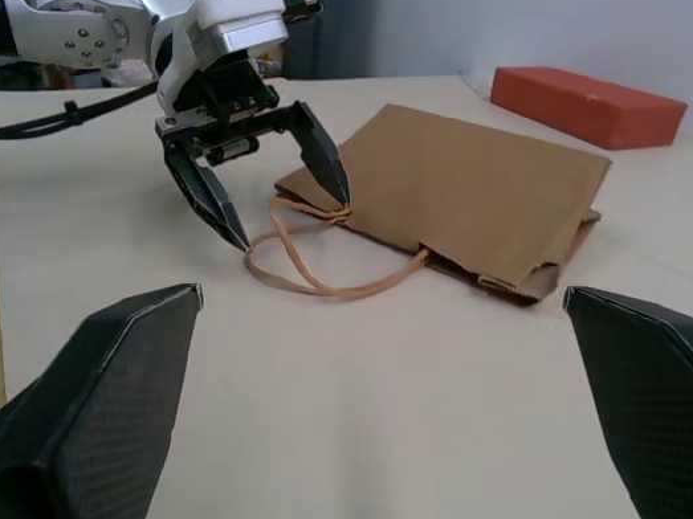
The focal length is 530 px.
1. the spot at pixel [335, 170] vs the spot at pixel [445, 514], which is further away
the spot at pixel [335, 170]
2. Q: distance between the spot at pixel [353, 323] and the spot at pixel [335, 170] (centimeters)? A rough figure will do. Don't use digits.
ten centimetres
3. The spot at pixel [164, 142] — depth (centimeters)? A rough figure will do. Don't use digits.
thirty centimetres
